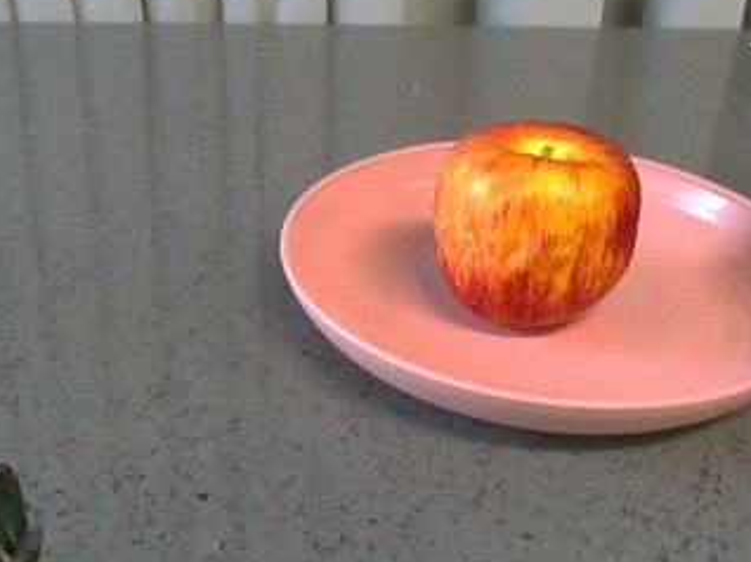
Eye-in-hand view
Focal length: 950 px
How far is the round red-and-yellow streaked apple at (539, 197) from the plate at (723, 303)?
Approx. 10.0 cm.
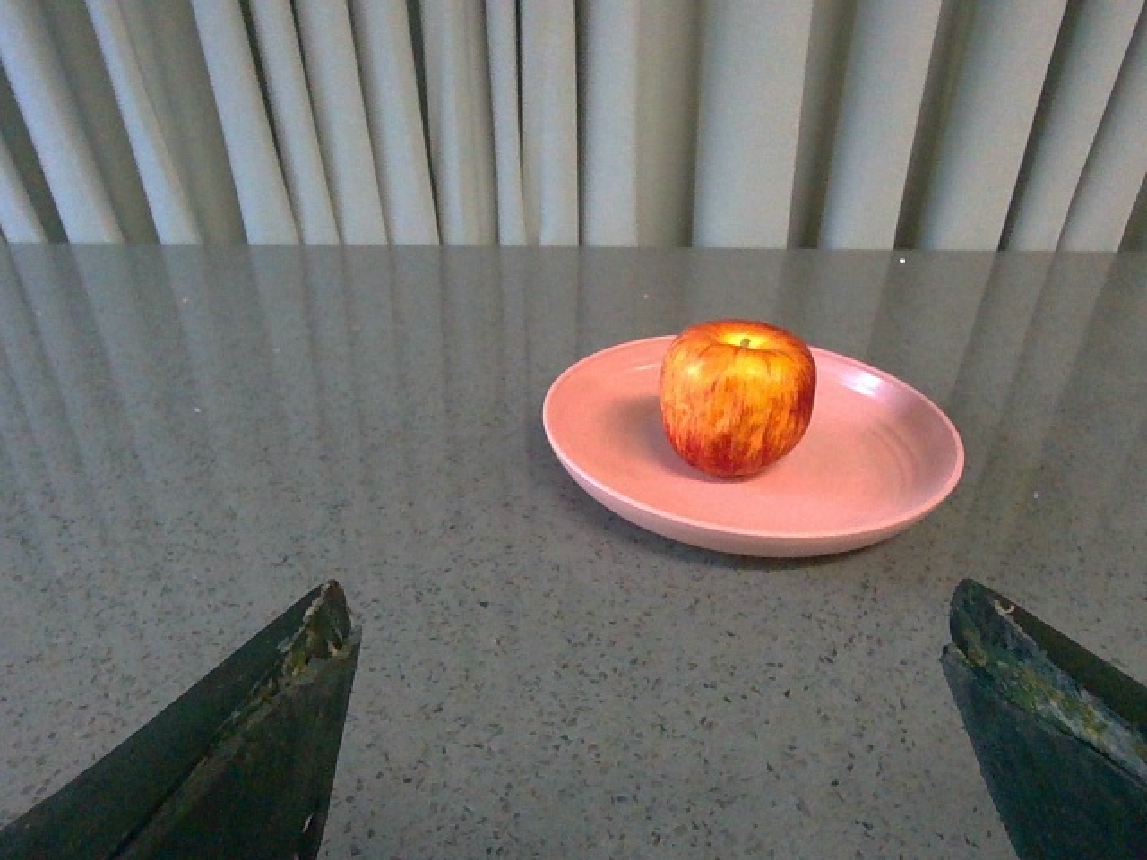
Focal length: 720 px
How far is the round red-and-yellow streaked apple at (739, 377) from the plate at (879, 457)?
Approx. 10.0 cm.
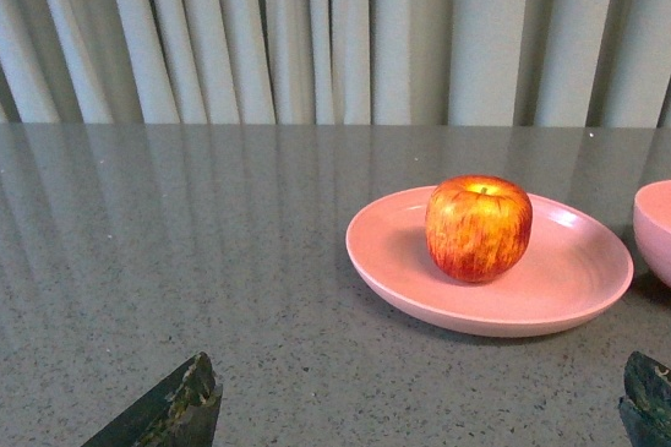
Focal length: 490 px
How far is the round red-and-yellow streaked apple at (480, 216) from the plate at (576, 268)?
Approx. 10.1 cm.
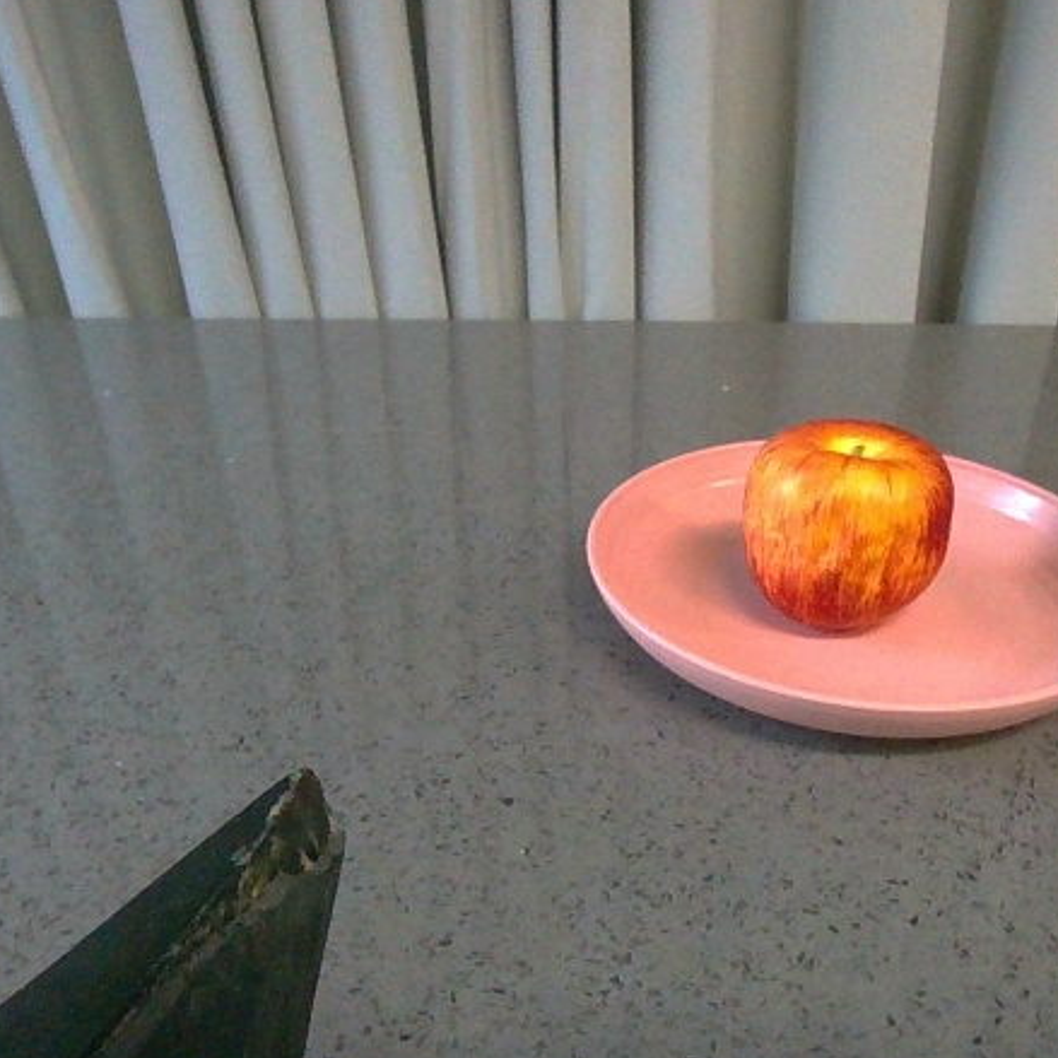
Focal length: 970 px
How far is the plate at (1039, 603) from the round red-and-yellow streaked apple at (851, 500)?
Approx. 10.0 cm.
